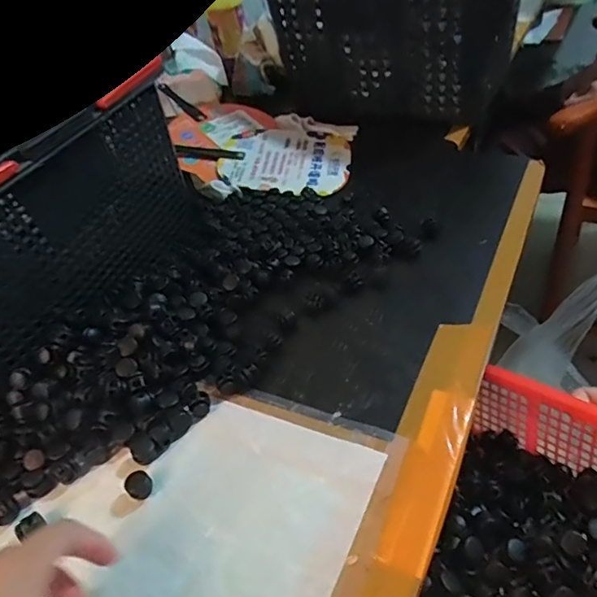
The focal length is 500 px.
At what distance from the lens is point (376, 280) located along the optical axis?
46.2 cm

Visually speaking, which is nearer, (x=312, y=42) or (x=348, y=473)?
(x=348, y=473)

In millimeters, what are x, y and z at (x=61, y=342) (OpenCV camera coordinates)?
(-180, 33, 396)

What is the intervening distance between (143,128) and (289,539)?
0.384 metres

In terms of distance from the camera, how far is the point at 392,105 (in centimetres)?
68.6

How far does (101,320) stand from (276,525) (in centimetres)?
22.3

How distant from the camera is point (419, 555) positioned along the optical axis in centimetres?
29.0

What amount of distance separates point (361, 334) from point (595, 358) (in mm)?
1046

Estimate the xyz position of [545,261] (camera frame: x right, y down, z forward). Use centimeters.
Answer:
(56.0, -8.4, 109.9)

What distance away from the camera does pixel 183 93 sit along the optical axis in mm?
823

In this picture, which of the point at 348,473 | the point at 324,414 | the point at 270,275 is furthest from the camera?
the point at 270,275

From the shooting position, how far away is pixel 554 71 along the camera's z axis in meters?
1.838

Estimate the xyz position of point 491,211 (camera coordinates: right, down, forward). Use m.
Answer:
(0.203, -0.091, 0.514)

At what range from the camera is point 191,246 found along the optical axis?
1.788ft

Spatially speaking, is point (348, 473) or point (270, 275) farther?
point (270, 275)

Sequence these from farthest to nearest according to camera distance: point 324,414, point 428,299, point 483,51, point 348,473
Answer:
point 483,51, point 428,299, point 324,414, point 348,473

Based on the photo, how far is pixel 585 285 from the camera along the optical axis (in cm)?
82.6

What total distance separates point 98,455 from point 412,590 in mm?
240

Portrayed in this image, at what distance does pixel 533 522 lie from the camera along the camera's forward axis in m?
0.342

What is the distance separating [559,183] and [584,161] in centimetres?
9.1

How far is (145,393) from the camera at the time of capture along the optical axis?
1.267 ft

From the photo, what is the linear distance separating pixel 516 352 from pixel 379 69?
25.83 inches

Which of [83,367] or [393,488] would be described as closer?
[393,488]
